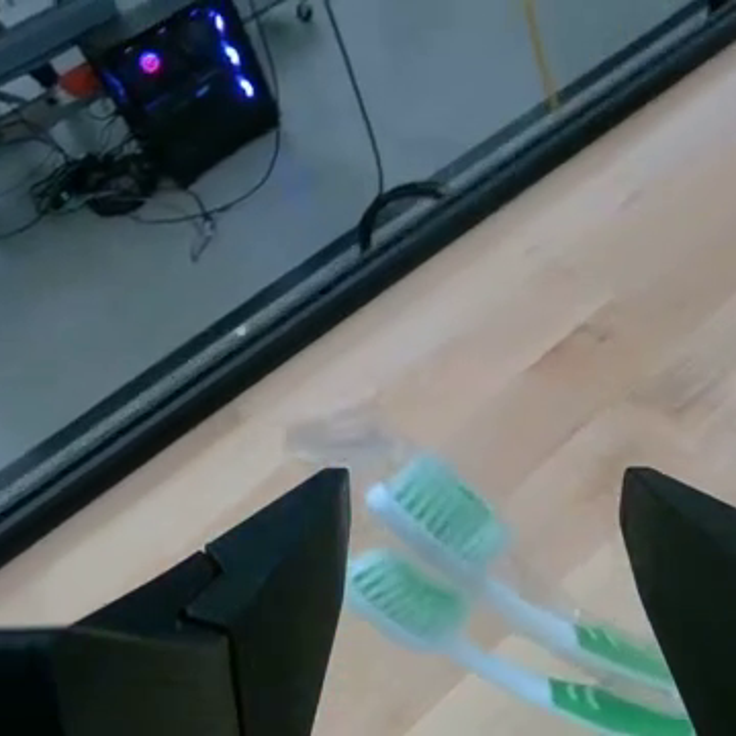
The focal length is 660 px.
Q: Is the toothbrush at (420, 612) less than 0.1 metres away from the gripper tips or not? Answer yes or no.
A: yes
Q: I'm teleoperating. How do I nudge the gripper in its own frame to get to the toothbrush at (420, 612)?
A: left: 0.011 metres; down: 0.039 metres; forward: 0.017 metres
